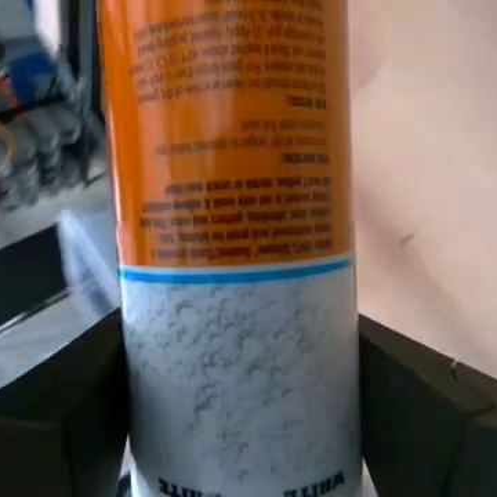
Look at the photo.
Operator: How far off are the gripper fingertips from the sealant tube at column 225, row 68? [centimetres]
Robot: 6.2 cm
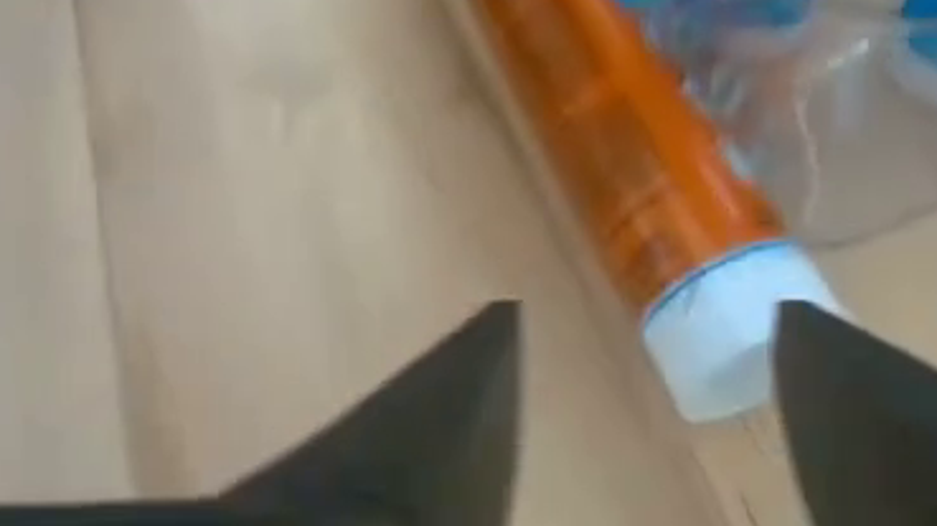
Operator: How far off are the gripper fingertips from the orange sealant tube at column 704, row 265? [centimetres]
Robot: 9.3 cm
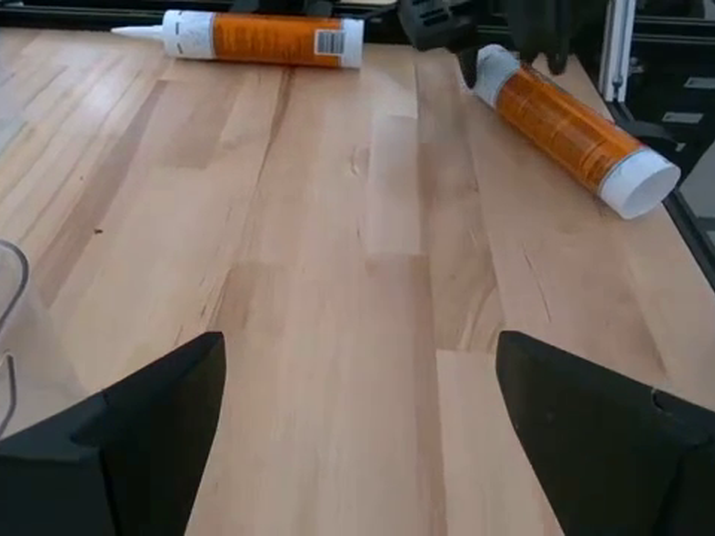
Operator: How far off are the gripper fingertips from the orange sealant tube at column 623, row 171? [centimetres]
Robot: 34.1 cm
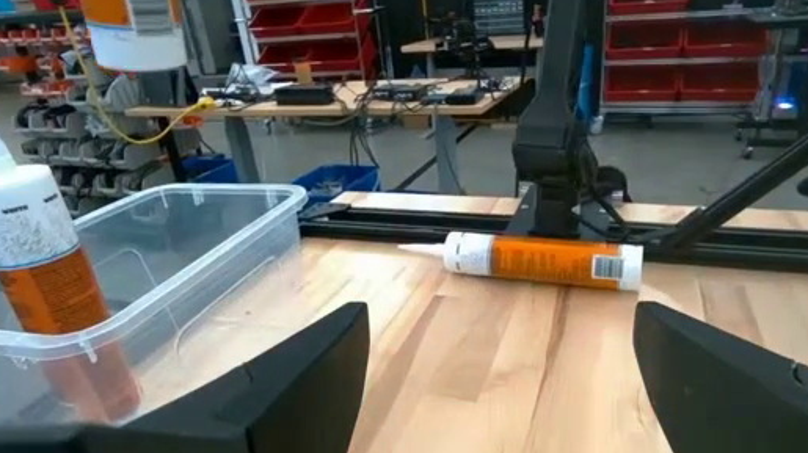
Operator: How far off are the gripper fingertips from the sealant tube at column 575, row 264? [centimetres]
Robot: 44.6 cm
